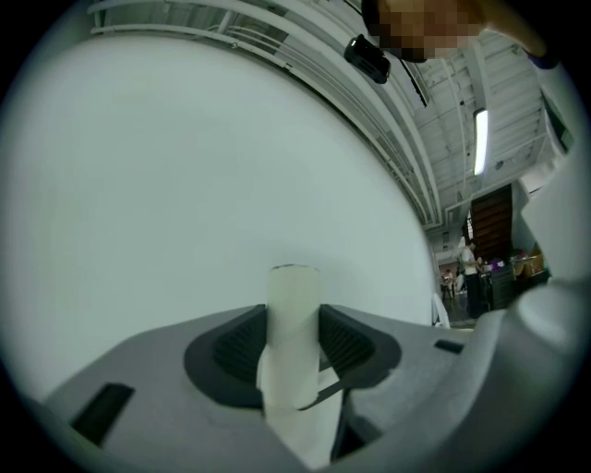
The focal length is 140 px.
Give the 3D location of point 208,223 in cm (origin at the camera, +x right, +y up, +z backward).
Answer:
(-14.1, 2.1, -20.1)

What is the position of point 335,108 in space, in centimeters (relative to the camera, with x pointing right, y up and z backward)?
(36.4, 118.2, -99.6)

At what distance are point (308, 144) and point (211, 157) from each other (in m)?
0.37

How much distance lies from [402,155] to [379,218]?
1.40 metres

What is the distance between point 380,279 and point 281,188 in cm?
49.5

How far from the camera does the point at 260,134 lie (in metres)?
0.33

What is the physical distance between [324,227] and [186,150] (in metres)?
0.36

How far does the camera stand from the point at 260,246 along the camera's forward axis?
244 millimetres

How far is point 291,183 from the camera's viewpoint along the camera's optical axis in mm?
339

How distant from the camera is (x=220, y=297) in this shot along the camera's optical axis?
181mm

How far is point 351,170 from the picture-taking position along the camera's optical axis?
0.64 metres

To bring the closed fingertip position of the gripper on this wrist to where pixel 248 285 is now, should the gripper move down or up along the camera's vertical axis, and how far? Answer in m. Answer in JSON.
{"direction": "down", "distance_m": 0.027}

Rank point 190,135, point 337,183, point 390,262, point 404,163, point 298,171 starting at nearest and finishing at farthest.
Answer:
point 190,135 → point 298,171 → point 337,183 → point 390,262 → point 404,163

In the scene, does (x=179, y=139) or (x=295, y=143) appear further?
(x=295, y=143)

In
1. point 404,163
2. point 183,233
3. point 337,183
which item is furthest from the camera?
point 404,163

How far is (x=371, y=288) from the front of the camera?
426 mm

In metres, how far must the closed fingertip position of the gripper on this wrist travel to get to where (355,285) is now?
0.33

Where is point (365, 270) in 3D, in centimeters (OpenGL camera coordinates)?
(22.9, -11.3, -42.9)

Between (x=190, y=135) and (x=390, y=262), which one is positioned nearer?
(x=190, y=135)

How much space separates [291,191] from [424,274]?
78.35 inches

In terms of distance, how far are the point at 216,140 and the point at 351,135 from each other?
1151 mm

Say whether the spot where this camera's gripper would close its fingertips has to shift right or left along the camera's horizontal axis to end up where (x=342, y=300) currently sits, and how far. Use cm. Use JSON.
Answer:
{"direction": "right", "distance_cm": 10.7}

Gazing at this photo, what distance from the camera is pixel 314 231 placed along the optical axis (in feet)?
1.10

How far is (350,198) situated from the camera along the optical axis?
0.52m

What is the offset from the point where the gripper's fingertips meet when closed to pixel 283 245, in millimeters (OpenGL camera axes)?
(-34, 35, -162)

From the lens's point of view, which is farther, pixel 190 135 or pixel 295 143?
pixel 295 143

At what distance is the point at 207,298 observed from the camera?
17.0cm
